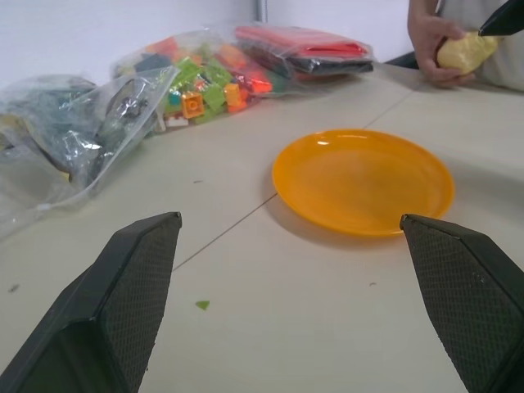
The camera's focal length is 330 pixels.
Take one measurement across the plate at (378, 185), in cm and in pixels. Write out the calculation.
Actual span ~ 18.9 cm
Edges: (273, 170), (454, 196)
Span in the image = sqrt((454 - 273)**2 + (196 - 170)**2) = 183 px
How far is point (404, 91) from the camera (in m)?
0.600
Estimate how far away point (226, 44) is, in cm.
64.7
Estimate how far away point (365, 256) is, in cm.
28.9
